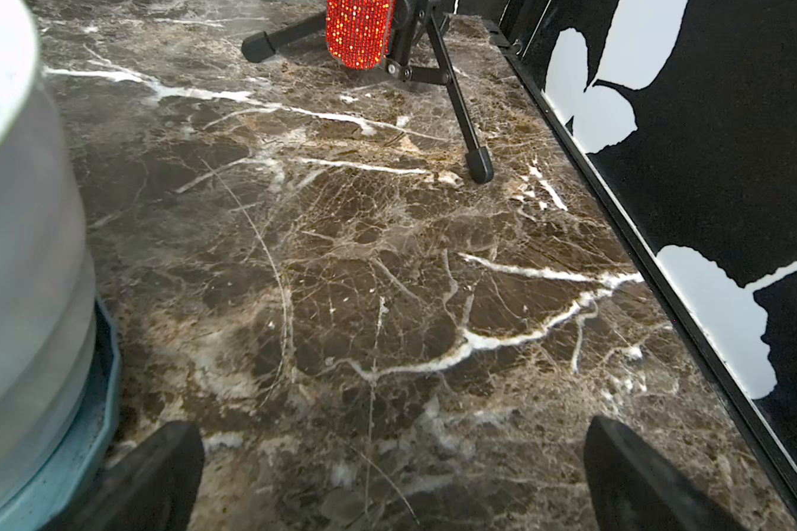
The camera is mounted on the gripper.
side-to-side offset of the black tripod stand at [418, 14] from fingertips
Tell me briefly.

1.8 cm to the right, approximately.

How much further along its pointing direction must the tool tip go to reach the level of the black tripod stand at [418, 14]? Tell me briefly.

Approx. 22.0 cm.

How much up or down, in end-effector terms, separates the jaws' aim from the black tripod stand at [418, 14]? Tell me briefly.

Moving 7.8 cm up aligns it.

